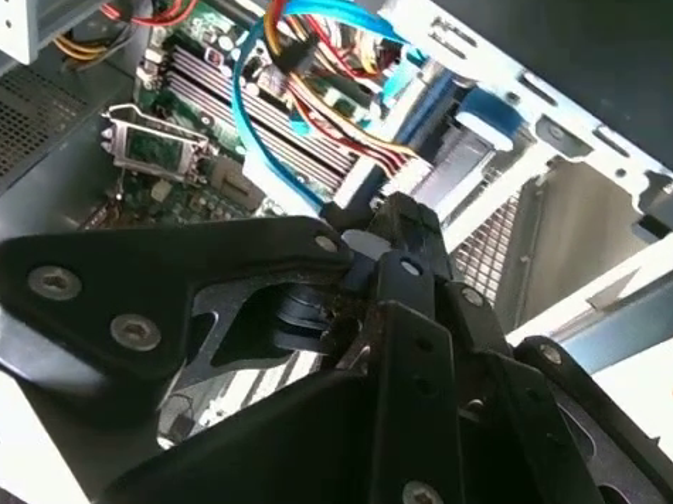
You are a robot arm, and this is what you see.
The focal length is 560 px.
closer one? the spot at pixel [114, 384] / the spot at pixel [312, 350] the spot at pixel [114, 384]
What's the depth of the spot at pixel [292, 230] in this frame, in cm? approx. 11.4 centimeters
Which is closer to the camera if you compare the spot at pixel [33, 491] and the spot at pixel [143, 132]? the spot at pixel [33, 491]
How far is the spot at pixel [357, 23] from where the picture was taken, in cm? approx. 19.2 centimeters
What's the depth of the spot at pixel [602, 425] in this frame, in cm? approx. 10.1 centimeters
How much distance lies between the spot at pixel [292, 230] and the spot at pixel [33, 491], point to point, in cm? approx. 6.2 centimeters
